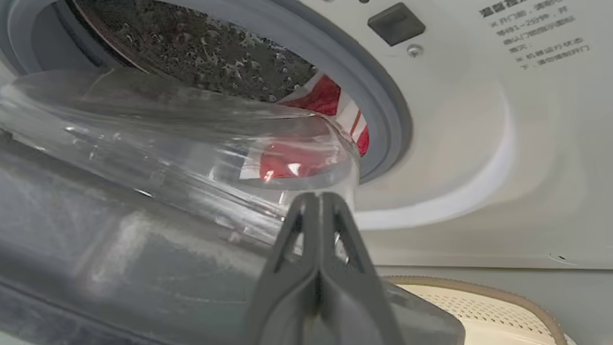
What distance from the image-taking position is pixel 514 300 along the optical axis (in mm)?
433

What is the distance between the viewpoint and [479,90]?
250 mm

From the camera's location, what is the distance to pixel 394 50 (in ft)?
0.81

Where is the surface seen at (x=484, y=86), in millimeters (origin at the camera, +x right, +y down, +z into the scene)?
(97, -47, 245)

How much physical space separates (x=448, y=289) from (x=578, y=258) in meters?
0.14

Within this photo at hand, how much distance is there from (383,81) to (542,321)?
30.5cm

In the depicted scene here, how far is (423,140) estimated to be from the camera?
0.32 metres

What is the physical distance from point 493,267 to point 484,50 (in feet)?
1.11

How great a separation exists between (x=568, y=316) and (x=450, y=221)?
24.3 centimetres

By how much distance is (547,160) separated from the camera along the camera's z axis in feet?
0.85

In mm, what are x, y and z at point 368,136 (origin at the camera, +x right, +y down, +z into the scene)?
(48, -29, 353)

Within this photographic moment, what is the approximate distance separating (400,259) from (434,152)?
0.23 metres

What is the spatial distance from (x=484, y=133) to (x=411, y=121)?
0.05 metres

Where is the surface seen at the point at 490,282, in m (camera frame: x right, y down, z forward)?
(0.212, 0.127, 0.502)

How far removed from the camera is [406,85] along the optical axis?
0.883 feet

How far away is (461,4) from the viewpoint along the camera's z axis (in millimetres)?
194

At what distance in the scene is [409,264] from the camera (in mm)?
536

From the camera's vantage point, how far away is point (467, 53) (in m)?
0.23
